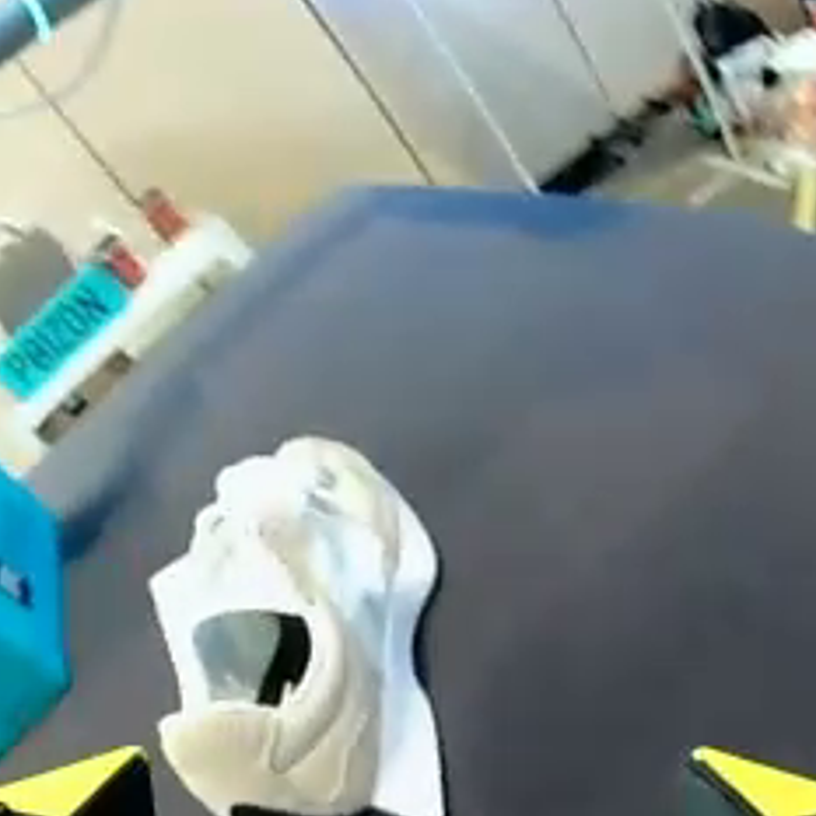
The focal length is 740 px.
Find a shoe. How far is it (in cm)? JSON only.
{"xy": [299, 730], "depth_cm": 27.1}
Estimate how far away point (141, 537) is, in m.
0.675
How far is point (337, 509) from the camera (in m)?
0.397
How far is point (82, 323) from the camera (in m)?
1.754
